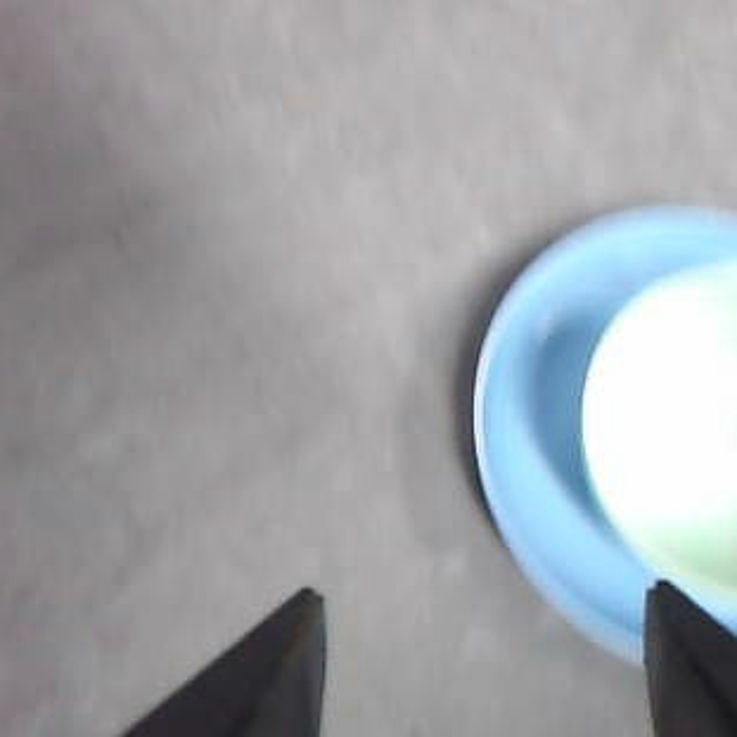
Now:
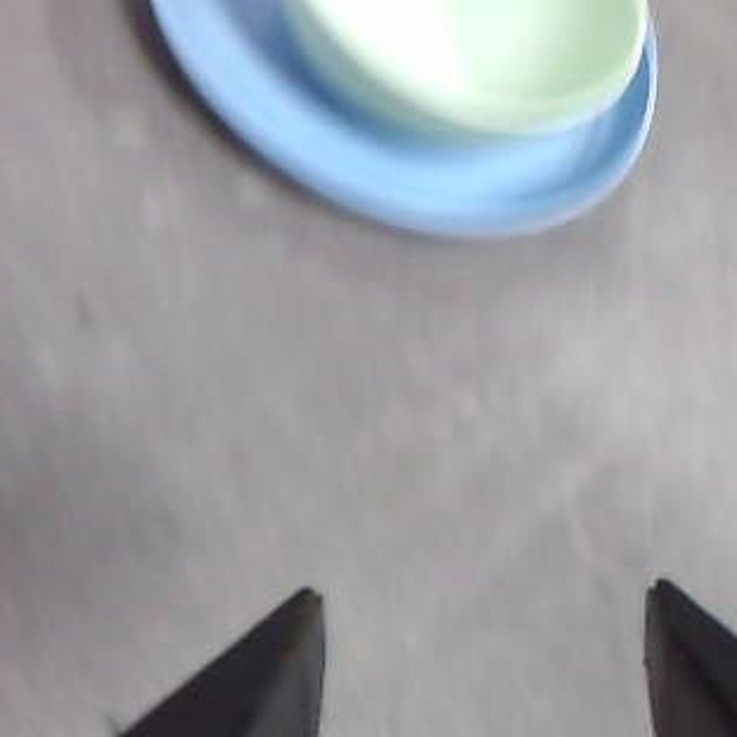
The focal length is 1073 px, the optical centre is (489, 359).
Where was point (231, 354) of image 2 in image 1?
out of view
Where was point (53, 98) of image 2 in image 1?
[399, 539]
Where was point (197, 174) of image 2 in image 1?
[507, 601]
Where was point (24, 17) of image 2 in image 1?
[382, 464]
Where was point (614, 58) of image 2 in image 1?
out of view
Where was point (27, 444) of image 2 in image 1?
out of view
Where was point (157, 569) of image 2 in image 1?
out of view
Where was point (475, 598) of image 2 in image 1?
out of view
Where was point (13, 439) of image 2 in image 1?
out of view
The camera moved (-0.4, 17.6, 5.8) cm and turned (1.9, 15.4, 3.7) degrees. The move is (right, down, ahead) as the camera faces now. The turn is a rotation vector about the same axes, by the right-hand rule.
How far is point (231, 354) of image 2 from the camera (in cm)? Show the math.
Match in image 1: out of view, so can't triangulate
Depth ≈ 33.7 cm
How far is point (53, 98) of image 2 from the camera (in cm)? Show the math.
Match in image 1: (399, 539)
Lens distortion: small
With the camera's turn undone = (399, 539) rotated by (-1.9, -15.4, -3.7) degrees = (107, 604)
Parallax in y = 604 - 98 = 506 px
Pixels from centre = 604 - 359 = 245 px
Depth = (focal length * move down - pixels from centre * move ahead) / parallax = (1073 * 17.6 - 245 * 5.8) / 506 = (18884.8 - 1421) / 506 = 17463.8 / 506 = 34.5 cm
